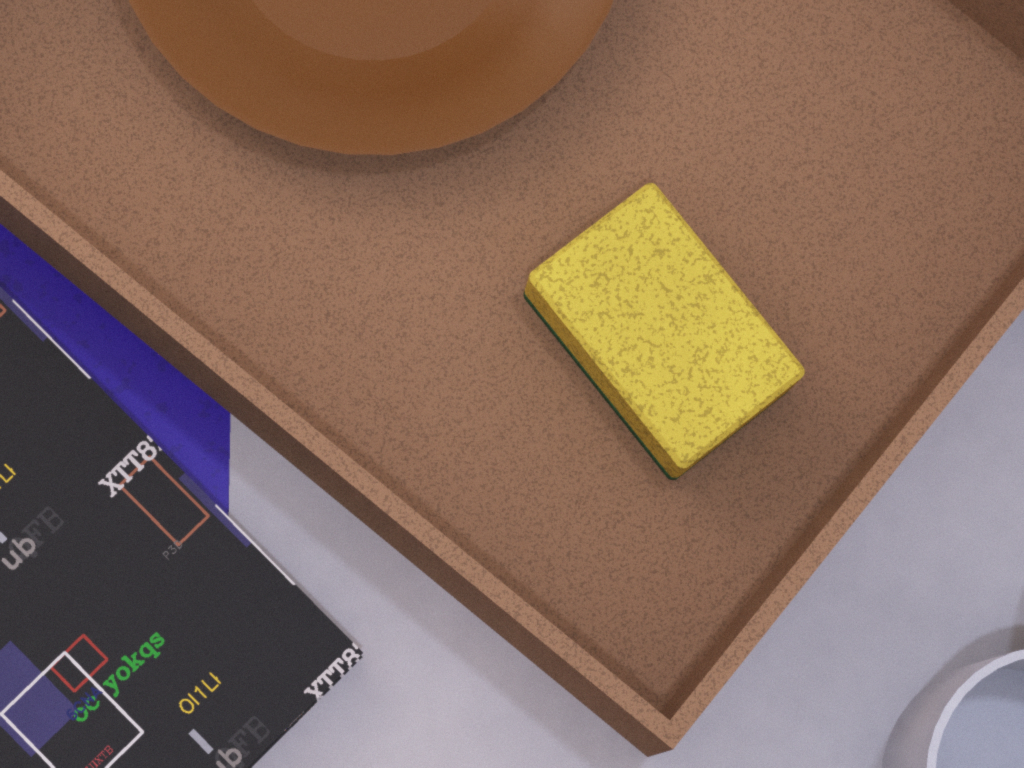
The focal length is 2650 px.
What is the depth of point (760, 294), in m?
0.977
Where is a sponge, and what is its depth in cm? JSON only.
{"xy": [661, 331], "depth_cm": 93.7}
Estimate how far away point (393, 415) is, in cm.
96.1
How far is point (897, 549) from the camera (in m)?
0.967
